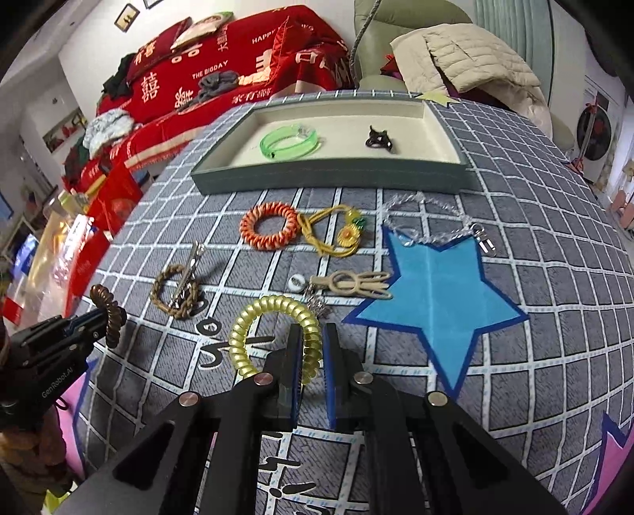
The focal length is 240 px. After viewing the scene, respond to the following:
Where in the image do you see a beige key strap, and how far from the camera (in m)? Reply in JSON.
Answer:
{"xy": [353, 283], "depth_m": 0.165}

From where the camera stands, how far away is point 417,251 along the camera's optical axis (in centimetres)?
17.2

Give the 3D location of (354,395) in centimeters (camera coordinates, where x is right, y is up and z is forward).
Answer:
(1.4, -3.9, 6.9)

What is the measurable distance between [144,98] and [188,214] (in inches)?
85.69

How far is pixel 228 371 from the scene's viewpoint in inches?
5.74

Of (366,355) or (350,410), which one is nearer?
(350,410)

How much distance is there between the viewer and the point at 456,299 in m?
0.145

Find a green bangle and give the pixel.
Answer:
(289, 141)

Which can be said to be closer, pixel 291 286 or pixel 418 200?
pixel 291 286

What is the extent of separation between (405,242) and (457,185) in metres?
0.089

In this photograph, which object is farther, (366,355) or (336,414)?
(366,355)

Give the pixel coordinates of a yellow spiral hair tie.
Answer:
(274, 333)

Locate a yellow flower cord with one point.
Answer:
(341, 236)

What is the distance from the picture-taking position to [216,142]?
0.287 m

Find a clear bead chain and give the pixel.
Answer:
[432,222]

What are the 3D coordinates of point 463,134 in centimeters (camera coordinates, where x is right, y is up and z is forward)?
(23.1, 20.6, 27.2)

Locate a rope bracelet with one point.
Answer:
[156, 290]

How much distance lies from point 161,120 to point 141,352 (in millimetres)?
1636

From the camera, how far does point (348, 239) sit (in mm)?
185

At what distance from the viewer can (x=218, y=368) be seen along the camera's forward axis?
14.8cm

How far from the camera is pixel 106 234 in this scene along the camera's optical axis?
1.086 feet

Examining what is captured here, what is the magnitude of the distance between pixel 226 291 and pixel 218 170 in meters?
0.136

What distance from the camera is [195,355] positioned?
156 mm
